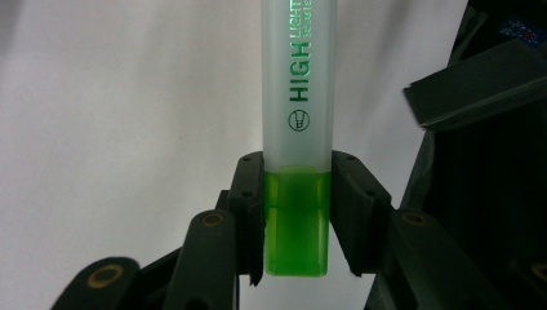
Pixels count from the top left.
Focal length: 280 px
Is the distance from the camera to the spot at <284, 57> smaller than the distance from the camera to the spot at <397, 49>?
yep

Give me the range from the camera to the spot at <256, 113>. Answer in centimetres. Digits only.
16.4

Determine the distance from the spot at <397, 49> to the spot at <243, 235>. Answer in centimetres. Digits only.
15.7

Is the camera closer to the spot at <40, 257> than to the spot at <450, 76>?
nope

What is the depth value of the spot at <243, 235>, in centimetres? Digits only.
7.3

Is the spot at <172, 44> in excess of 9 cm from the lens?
yep

